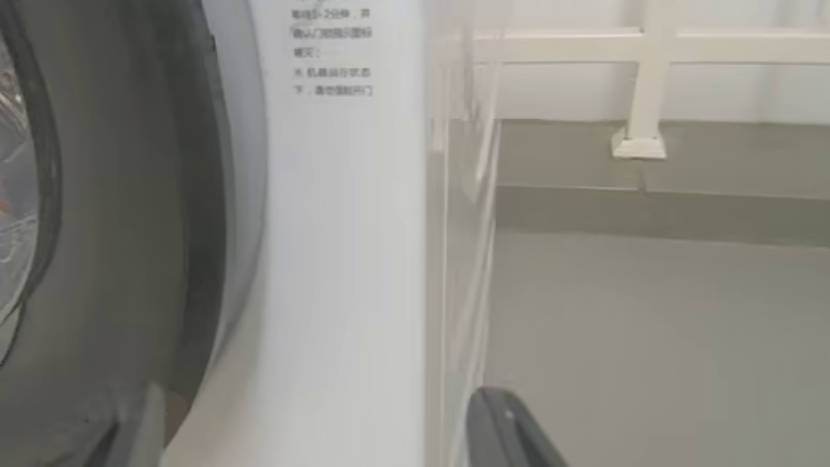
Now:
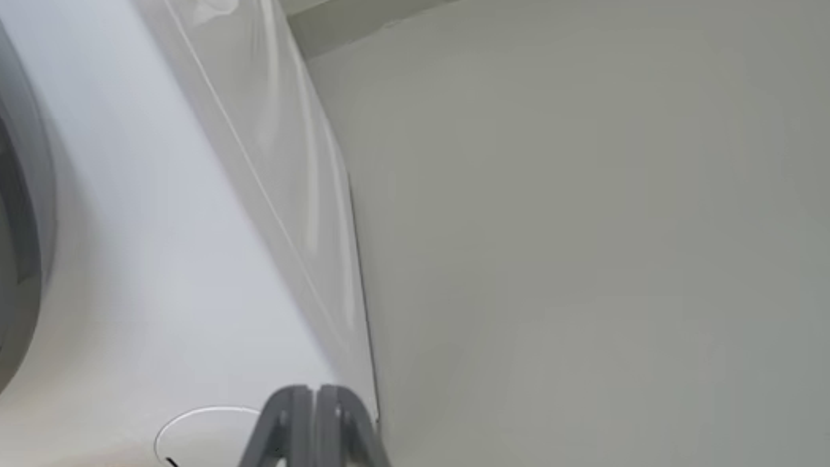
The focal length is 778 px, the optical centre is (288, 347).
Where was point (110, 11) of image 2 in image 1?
[395, 200]
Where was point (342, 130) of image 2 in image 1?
[491, 320]
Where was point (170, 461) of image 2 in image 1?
out of view
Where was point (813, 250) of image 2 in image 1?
out of view
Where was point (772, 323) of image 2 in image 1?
out of view
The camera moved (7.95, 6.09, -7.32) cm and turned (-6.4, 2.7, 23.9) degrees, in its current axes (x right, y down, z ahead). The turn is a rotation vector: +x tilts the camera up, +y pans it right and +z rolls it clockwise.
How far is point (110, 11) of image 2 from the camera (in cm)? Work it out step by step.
Same point in image 1: (395, 200)
Lens distortion: small
Without the rotation = (395, 200) rotated by (6.4, -2.7, -23.9) degrees = (273, 86)
Shift in x = 273 - 110 = 163 px
Pixels from centre = 273 - 288 = -15 px
Depth = (focal length * move right - pixels from centre * move ahead) / shift = (778 * 7.95 - (-15) * (-7.32)) / 163 = (6185.1 - 109.8) / 163 = 6075.3 / 163 = 37.3 cm
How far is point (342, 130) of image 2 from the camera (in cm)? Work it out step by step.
Same point in image 1: (491, 320)
Lens distortion: small
Without the rotation = (491, 320) rotated by (6.4, -2.7, -23.9) degrees = (410, 162)
Shift in x = 410 - 342 = 68 px
Pixels from centre = 410 - 288 = 122 px
Depth = (focal length * move right - pixels from centre * move ahead) / shift = (778 * 7.95 - 122 * (-7.32)) / 68 = (6185.1 - (-893.04)) / 68 = 7078.14 / 68 = 104.1 cm
